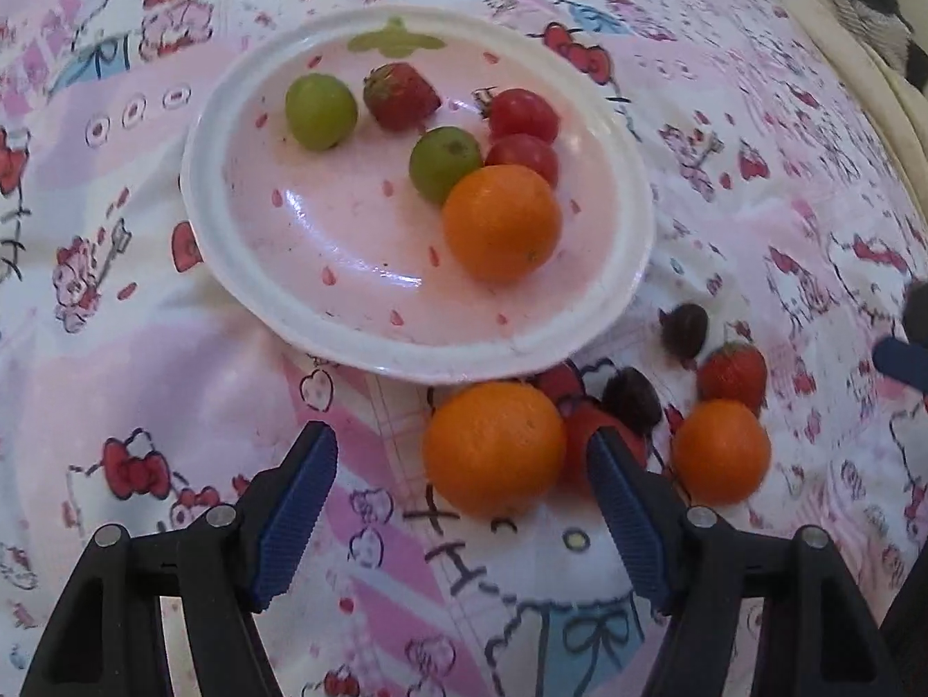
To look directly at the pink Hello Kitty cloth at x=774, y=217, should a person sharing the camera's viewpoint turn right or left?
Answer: right
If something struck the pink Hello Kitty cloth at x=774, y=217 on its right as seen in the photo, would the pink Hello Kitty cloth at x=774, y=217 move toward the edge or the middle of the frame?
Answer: the middle
